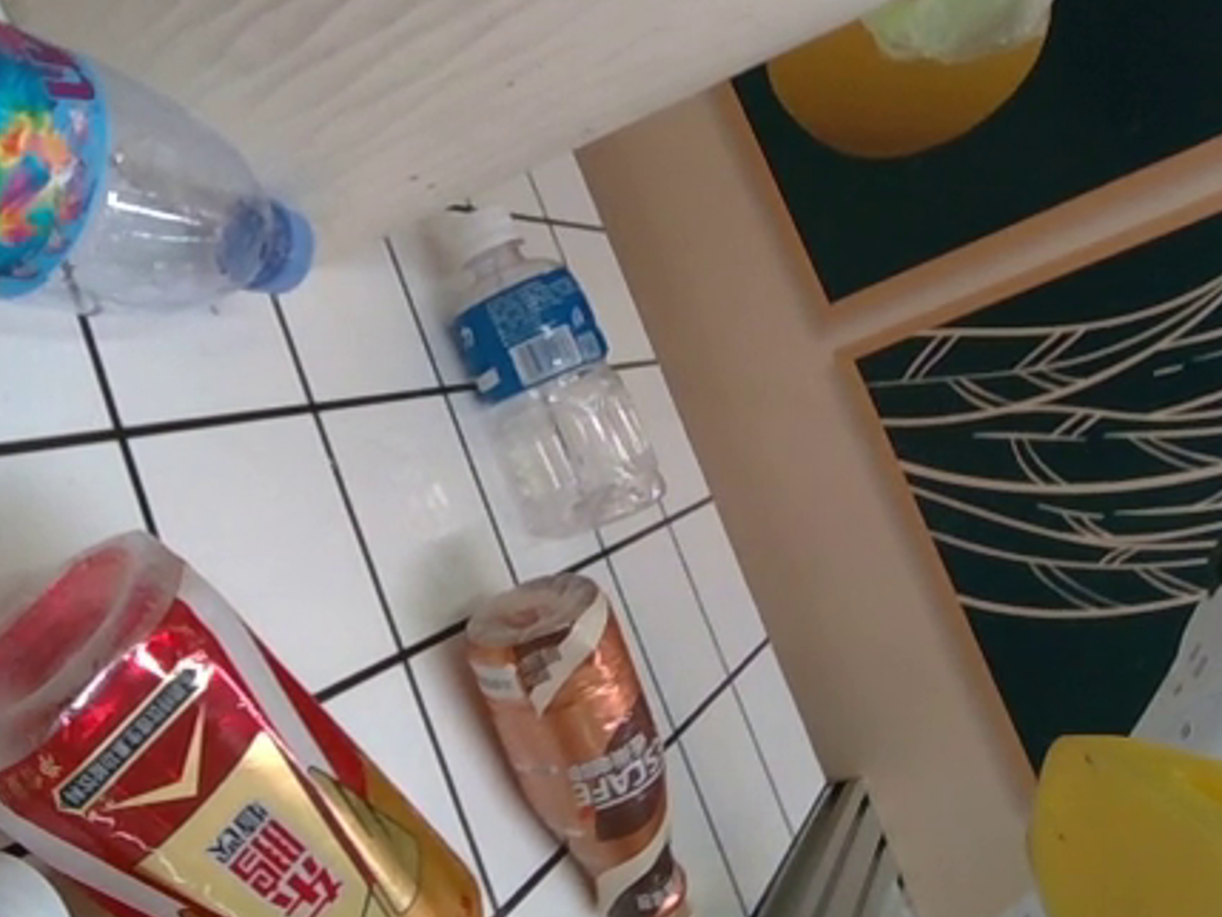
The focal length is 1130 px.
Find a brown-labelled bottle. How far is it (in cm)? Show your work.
Position in the image: (585, 761)
Edges: (530, 805), (664, 755)
Apparent size = √((664 − 530)² + (805 − 755)²) = 143 px
Real size ≈ 5.5 cm
Distance from the camera = focal length × real size ÷ apparent size = 1130 × 5.5 ÷ 143 = 43.5 cm
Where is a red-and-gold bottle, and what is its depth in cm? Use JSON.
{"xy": [215, 784], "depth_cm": 24.3}
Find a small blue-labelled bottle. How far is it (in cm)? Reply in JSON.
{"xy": [542, 377], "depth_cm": 51.2}
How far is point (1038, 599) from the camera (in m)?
0.736
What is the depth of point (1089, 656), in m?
0.724
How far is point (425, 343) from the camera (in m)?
0.526
